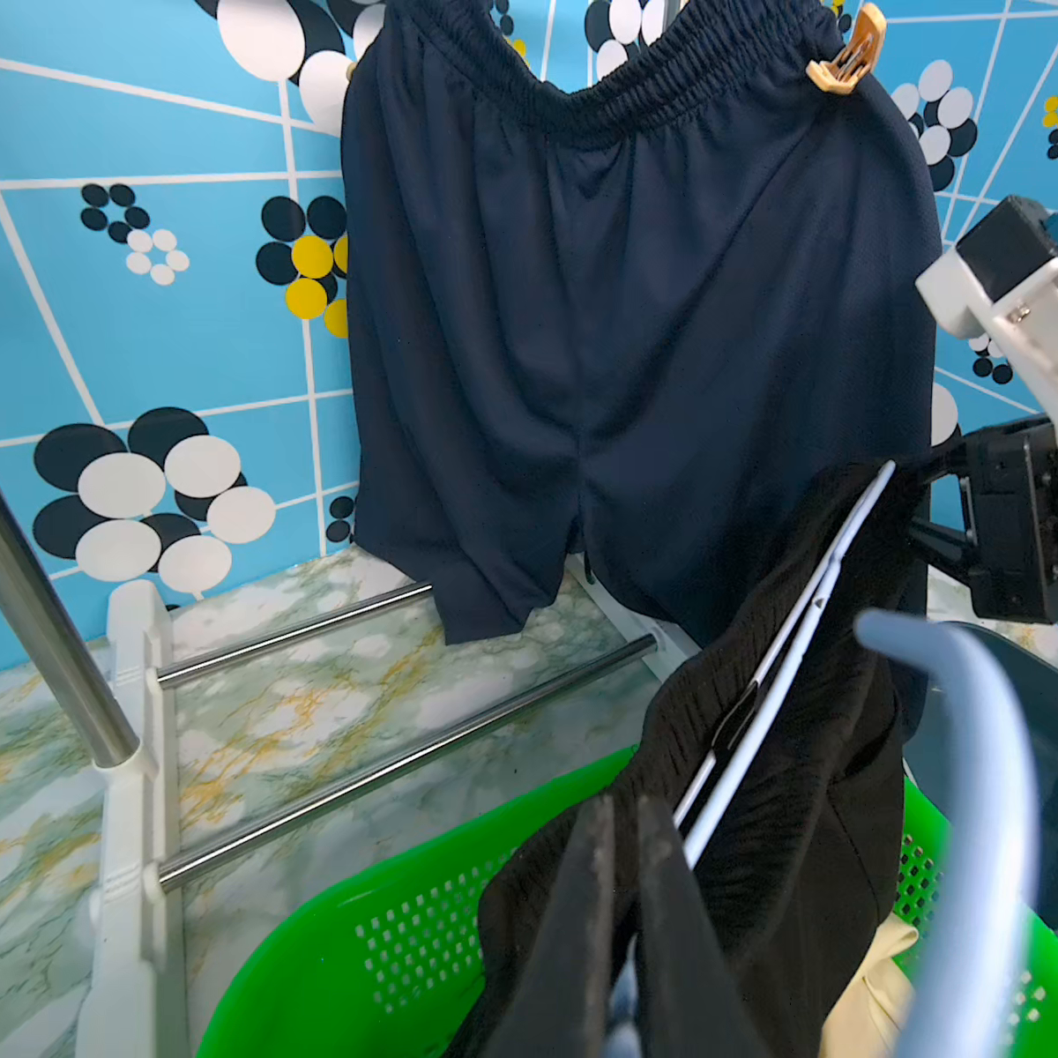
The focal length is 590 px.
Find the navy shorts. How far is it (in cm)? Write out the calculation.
Pixel: (640, 321)
Endpoints: (640, 55), (640, 611)
Apparent size = 611 - 55 = 556 px
Real size ≈ 37.6 cm
Depth = focal length · real size / apparent size = 590 · 37.6 / 556 = 39.9 cm
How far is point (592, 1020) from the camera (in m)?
0.059
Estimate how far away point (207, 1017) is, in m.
0.329
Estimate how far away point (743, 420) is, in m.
0.379
